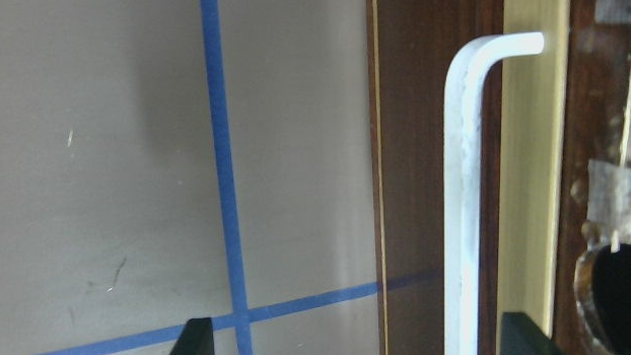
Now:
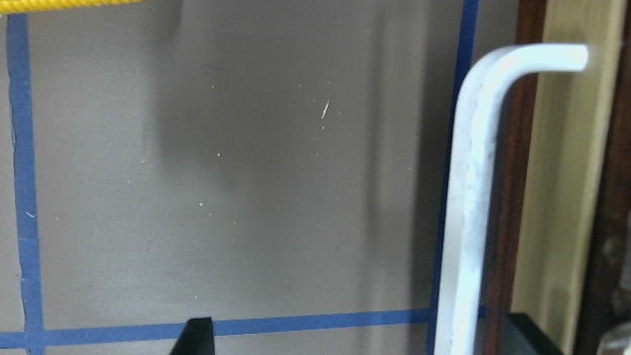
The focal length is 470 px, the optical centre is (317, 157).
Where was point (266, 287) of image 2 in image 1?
[46, 322]
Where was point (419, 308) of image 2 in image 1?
[222, 315]
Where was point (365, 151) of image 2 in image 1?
[126, 172]
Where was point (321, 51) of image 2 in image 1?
[50, 79]
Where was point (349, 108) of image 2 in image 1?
[97, 132]
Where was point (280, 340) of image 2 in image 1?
out of view
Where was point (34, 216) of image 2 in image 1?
out of view
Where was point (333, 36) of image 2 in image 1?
[61, 62]
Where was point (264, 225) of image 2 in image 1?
[28, 261]
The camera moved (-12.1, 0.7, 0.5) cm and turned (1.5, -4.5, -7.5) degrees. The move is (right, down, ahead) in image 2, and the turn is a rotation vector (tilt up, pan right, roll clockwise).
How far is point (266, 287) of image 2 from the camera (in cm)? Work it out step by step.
Match in image 1: (46, 322)
Lens distortion: small
Without the rotation = (46, 322) rotated by (-1.5, 4.5, 7.5) degrees = (72, 295)
Parallax in x = 72 − 266 = -194 px
Pixels from centre = 72 − 317 = -245 px
Depth = (focal length × move right − pixels from centre × move ahead) / parallax = (470 × (-12.1) − (-245) × 0.5) / (-194) = (-5687 − (-122.5)) / (-194) = -5564.5 / (-194) = 28.7 cm
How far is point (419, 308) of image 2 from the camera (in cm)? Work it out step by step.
Match in image 1: (222, 315)
Lens distortion: small
Without the rotation = (222, 315) rotated by (-1.5, 4.5, 7.5) degrees = (239, 315)
Parallax in x = 239 − 419 = -180 px
Pixels from centre = 239 − 317 = -78 px
Depth = (focal length × move right − pixels from centre × move ahead) / parallax = (470 × (-12.1) − (-78) × 0.5) / (-180) = (-5687 − (-39)) / (-180) = -5648 / (-180) = 31.4 cm
